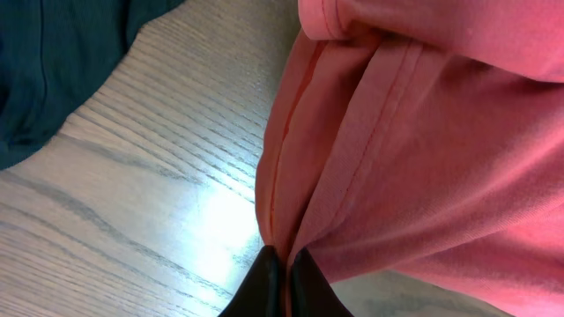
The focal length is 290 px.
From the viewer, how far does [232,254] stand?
0.207 m

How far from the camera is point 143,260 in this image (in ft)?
0.685

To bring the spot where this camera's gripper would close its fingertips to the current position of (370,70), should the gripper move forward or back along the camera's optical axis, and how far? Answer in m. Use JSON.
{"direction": "forward", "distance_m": 0.024}

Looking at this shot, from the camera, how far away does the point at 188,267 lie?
0.209 meters

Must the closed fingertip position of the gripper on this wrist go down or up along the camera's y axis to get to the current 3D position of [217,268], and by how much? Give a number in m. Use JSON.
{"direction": "down", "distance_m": 0.047}

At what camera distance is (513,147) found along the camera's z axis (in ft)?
0.423

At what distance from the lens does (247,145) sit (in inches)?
7.44

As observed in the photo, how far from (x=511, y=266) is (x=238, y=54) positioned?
8.29 inches

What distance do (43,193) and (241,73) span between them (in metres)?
0.163

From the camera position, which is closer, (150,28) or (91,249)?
(150,28)

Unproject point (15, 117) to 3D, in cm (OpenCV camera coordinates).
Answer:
(-16.9, -2.6, 17.8)

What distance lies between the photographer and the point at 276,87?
0.181 metres

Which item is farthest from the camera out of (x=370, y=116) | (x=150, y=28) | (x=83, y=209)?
(x=83, y=209)

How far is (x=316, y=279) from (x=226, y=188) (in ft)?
0.448

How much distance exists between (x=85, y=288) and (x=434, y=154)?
0.256 meters

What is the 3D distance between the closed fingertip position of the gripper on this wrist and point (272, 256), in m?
0.015

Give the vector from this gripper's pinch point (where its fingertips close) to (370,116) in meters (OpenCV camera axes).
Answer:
(0.037, -0.052, 0.026)

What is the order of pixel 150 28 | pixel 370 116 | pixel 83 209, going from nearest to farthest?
pixel 370 116, pixel 150 28, pixel 83 209

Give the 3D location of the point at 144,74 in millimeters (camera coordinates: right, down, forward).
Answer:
(-89, -53, 180)

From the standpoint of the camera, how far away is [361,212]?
13.4 cm

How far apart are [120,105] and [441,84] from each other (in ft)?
0.611

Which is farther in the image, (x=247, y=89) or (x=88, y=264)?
(x=88, y=264)

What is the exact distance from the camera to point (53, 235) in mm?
206

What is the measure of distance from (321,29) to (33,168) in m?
0.213

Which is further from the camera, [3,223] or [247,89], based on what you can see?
[3,223]

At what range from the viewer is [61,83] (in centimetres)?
17.4

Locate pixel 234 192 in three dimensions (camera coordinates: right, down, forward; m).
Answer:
(-0.034, 0.023, 0.196)
